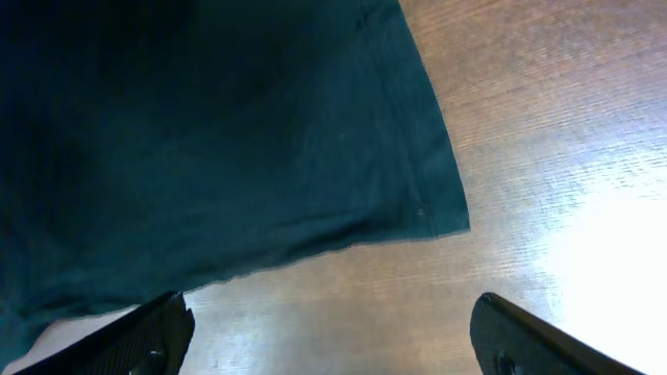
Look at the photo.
the dark fabric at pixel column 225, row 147 from gripper fingertips (centimeters) = 17.4
